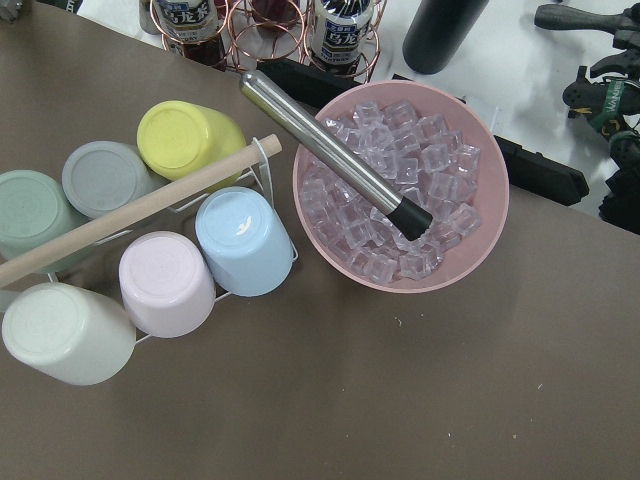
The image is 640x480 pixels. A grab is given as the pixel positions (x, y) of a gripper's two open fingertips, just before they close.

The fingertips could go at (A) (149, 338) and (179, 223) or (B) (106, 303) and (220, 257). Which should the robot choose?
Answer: A

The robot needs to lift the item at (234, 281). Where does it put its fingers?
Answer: [[186, 212], [223, 301]]

